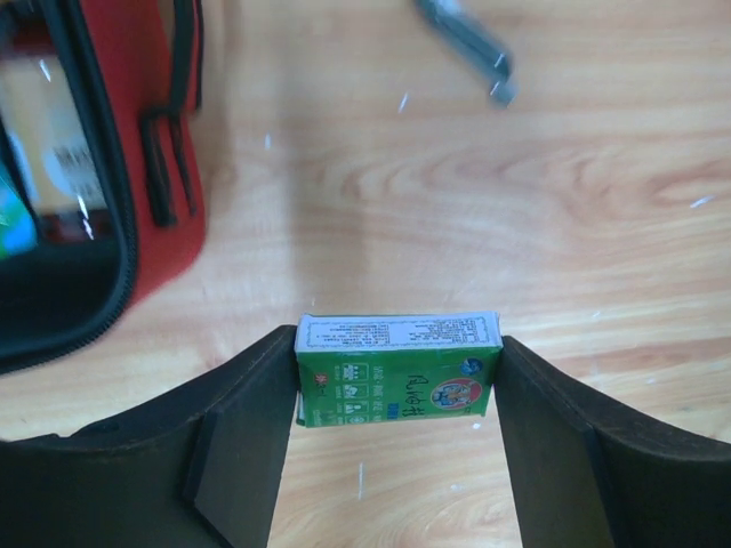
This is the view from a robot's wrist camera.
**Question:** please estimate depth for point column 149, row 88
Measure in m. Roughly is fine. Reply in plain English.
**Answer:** I'd estimate 0.16 m.

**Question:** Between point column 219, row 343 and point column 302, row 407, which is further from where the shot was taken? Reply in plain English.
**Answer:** My answer is point column 219, row 343.

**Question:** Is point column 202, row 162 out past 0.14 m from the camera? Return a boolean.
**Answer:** true

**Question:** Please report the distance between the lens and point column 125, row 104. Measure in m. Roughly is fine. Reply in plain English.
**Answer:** I'd say 0.15 m.

